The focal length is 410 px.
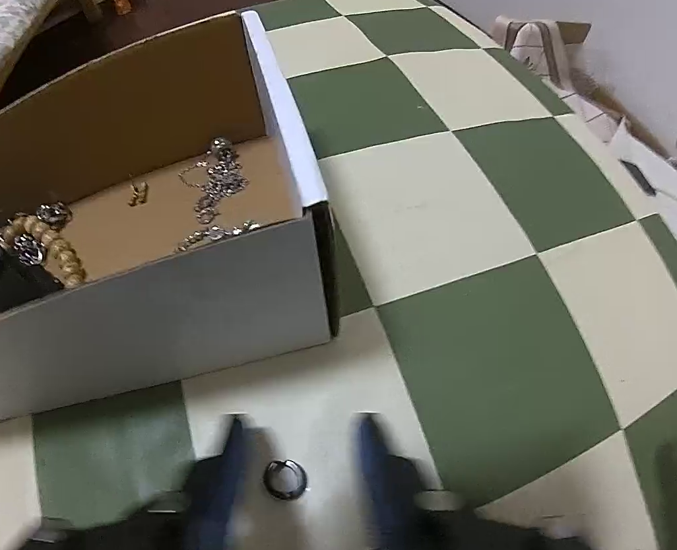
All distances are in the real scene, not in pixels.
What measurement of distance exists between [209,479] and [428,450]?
0.229ft

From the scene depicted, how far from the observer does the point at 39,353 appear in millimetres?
90

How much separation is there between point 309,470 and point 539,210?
144 mm

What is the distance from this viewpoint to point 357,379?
13.1 centimetres

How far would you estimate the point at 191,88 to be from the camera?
160 mm

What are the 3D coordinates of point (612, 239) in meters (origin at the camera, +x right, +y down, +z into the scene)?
(0.129, -0.020, 0.159)

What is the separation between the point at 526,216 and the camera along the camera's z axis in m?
0.165

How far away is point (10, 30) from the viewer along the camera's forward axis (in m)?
0.553

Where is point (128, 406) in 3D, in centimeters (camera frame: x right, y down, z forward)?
(-7.6, 4.7, 12.8)

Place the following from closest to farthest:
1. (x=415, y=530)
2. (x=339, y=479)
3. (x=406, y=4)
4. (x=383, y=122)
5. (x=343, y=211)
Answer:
(x=415, y=530) → (x=339, y=479) → (x=343, y=211) → (x=383, y=122) → (x=406, y=4)

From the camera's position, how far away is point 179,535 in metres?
0.067

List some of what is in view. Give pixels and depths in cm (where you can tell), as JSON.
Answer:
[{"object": "table", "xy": [482, 294], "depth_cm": 14.6}, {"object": "dark ring", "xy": [286, 479]}, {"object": "white cardboard box", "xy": [113, 327], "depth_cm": 9.3}]

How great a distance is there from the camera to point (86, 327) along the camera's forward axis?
0.290 feet

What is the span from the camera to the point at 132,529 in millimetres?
63

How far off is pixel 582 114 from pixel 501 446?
0.700 m

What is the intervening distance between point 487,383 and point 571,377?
3.5cm

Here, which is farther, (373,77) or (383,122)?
(373,77)

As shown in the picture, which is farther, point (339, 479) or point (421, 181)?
point (421, 181)
